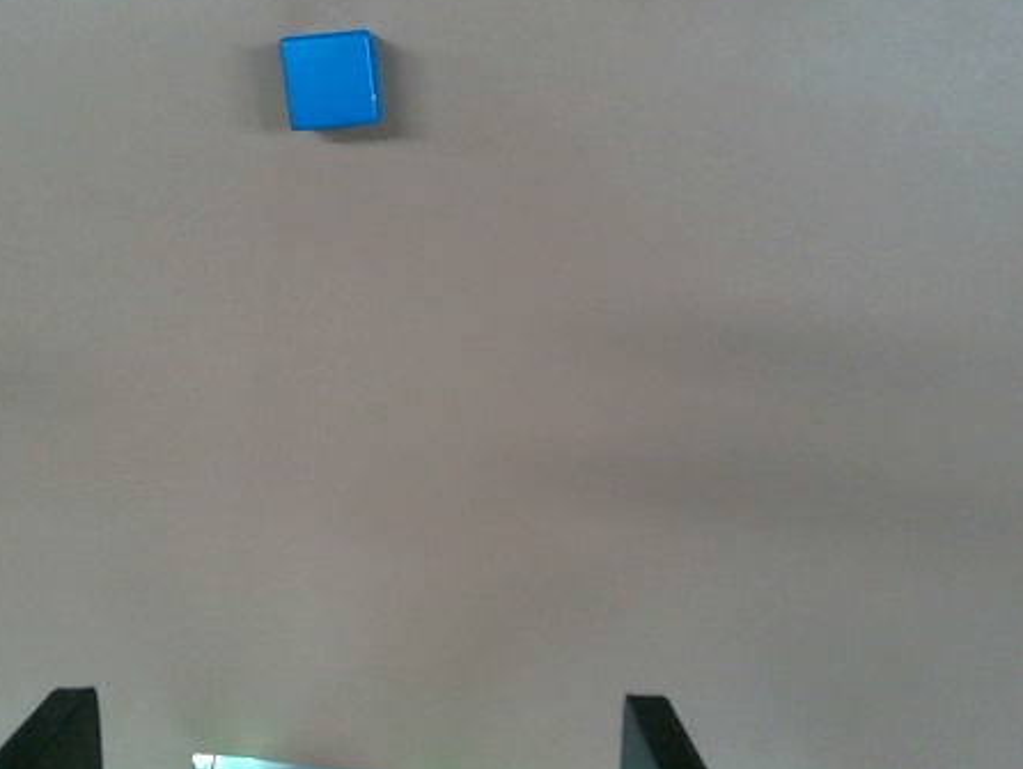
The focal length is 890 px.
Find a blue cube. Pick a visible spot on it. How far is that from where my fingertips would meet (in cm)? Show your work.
Where the fingertips would meet: at (371, 715), depth ~ 16.4 cm
Blue cube: at (329, 76), depth ~ 48.1 cm
Ahead = object depth - fingertip depth = 48.1 - 16.4 = 31.7 cm
Right of the fingertips ~ -4.4 cm
Down from the fingertips ~ -23.1 cm
Straight-line distance = sqrt(ahead**2 + right**2 + down**2) = sqrt(31.7**2 + (-4.4)**2 + (-23.1)**2) = 39.5 cm
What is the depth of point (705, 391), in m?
0.603
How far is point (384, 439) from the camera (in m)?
0.614
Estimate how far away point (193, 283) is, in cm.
57.6
